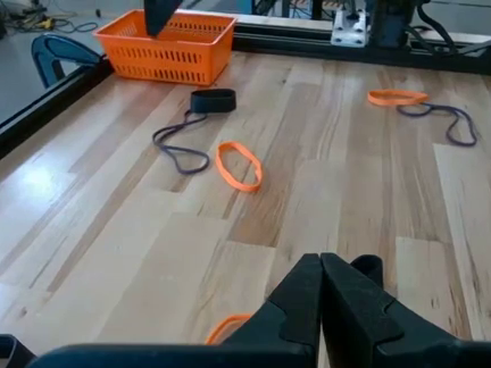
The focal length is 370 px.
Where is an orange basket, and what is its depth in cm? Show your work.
Position in the image: (168, 46)
Endpoints: (98, 39), (229, 52)
Size in pixels = sqrt((229 - 98)**2 + (52 - 39)**2) = 132 px
True size ~ 16.1 cm
Distance from the camera = focal length * true size / size in pixels = 370 * 16.1 / 132 = 45.1 cm
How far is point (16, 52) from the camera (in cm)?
279.6
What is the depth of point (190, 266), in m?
0.26
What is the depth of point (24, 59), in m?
2.71
